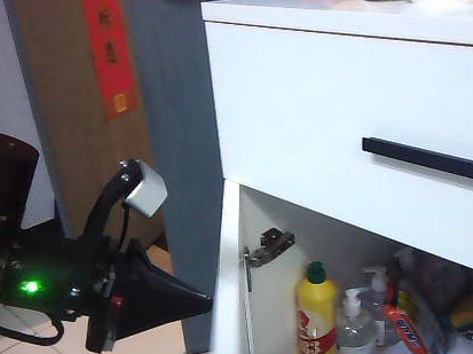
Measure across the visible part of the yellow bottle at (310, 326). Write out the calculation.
Physical size ≈ 5.9 cm
Opposite edges: (297, 326), (334, 326)
Apparent size = 334 - 297 = 37 px
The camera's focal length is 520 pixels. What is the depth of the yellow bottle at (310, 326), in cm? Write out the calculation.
Depth = focal length · physical size / apparent size = 520 · 5.9 / 37 = 82.9 cm
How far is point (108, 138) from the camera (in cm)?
186.3
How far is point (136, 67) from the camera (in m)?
1.23
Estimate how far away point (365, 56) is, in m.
0.45
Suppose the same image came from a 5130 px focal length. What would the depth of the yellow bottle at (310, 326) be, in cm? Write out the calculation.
Depth = focal length · physical size / apparent size = 5130 · 5.9 / 37 = 818.0 cm
